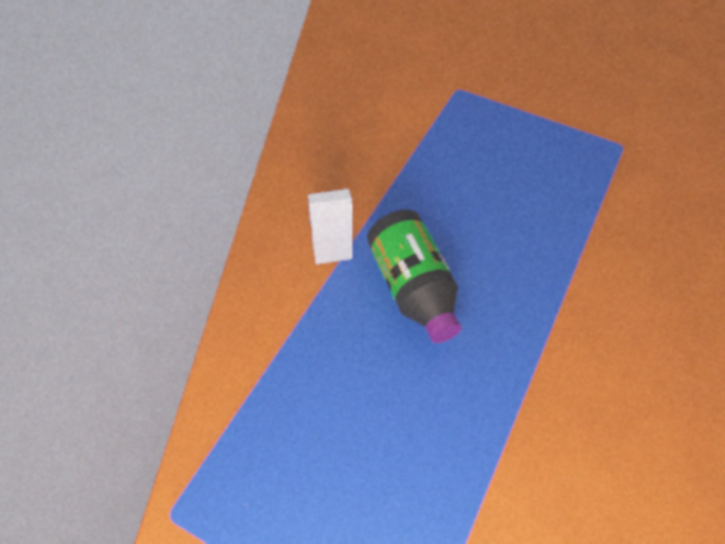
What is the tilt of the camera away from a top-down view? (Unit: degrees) 34
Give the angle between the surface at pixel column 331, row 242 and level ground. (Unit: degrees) 90
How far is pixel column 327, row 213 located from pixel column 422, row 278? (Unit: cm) 11
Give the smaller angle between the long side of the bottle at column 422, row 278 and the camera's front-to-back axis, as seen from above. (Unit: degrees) 21
